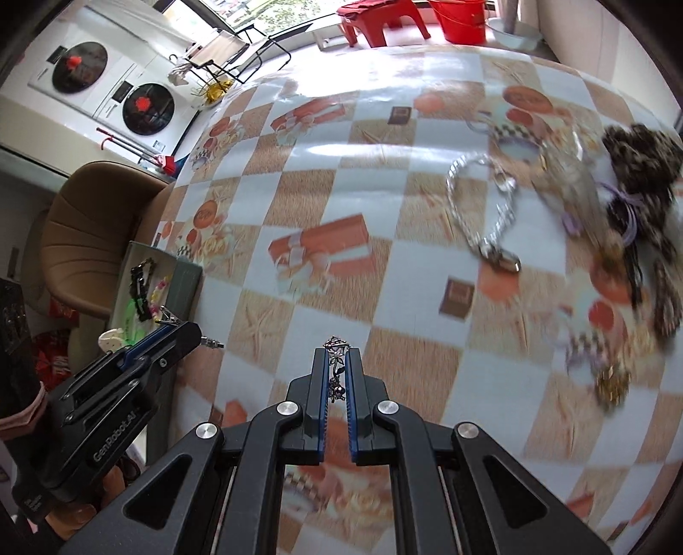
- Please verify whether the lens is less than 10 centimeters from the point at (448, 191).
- No
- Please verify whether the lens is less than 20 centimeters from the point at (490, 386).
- Yes
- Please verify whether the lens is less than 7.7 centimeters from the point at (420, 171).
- No
